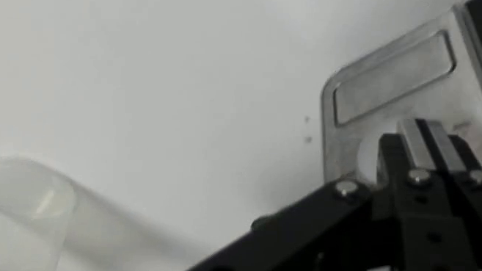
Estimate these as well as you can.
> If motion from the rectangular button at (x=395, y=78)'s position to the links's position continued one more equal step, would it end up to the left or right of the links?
left
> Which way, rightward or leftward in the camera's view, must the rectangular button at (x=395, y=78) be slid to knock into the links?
leftward
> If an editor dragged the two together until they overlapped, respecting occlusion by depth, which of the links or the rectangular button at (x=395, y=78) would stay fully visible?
the links
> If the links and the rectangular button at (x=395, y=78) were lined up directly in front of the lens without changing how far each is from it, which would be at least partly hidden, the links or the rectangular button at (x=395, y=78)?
the rectangular button
